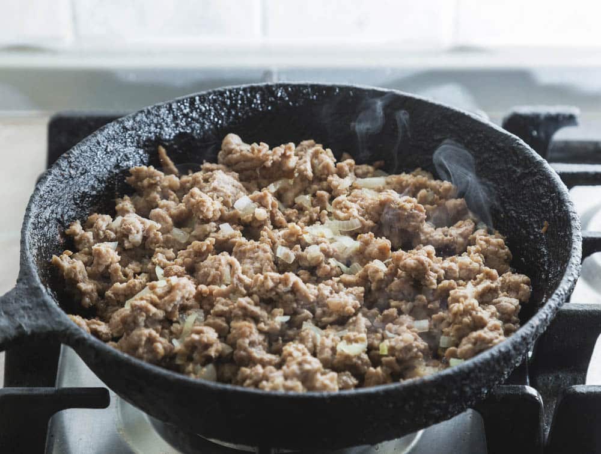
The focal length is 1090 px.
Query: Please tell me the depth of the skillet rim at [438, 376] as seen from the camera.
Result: 44.2 centimeters.
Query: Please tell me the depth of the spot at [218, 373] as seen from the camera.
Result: 48.8 centimeters.
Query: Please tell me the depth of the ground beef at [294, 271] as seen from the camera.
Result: 53.5 centimeters.
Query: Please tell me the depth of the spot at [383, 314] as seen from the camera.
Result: 51.0 centimeters.
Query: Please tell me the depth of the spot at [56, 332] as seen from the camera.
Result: 46.1 centimeters.
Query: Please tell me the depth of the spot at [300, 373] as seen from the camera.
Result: 46.6 centimeters.
